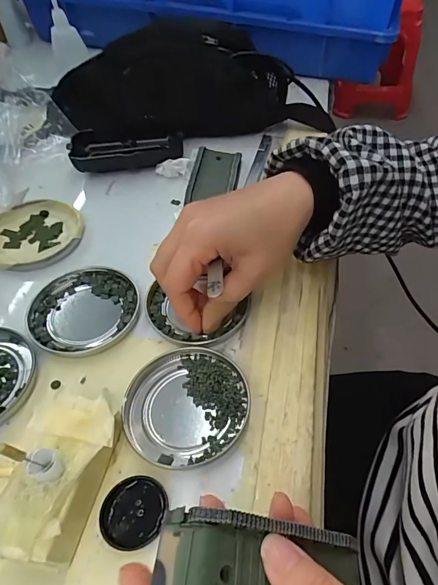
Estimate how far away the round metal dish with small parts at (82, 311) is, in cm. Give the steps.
Opposite edges: (27, 311), (138, 311)
True size: about 8.5 cm
Size in pixels = 138 - 27 = 111 px
Focal length: about 390 px
Depth = focal length * true size / size in pixels = 390 * 8.5 / 111 = 29.9 cm
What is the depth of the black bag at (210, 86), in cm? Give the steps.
Opposite edges: (51, 97), (313, 93)
True size: about 29.5 cm
Size in pixels = sqrt((313 - 51)^2 + (97 - 93)^2) = 262 px
Depth = focal length * true size / size in pixels = 390 * 29.5 / 262 = 43.9 cm
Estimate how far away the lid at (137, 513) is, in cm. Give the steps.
Opposite edges: (134, 476), (133, 550)
True size: about 4.2 cm
Size in pixels = sqrt((134 - 133)^2 + (550 - 476)^2) = 74 px
Depth = focal length * true size / size in pixels = 390 * 4.2 / 74 = 22.1 cm
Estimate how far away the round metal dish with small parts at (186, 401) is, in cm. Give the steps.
Opposite edges: (121, 410), (249, 410)
True size: about 8.4 cm
Size in pixels = 249 - 121 = 128 px
Depth = focal length * true size / size in pixels = 390 * 8.4 / 128 = 25.6 cm
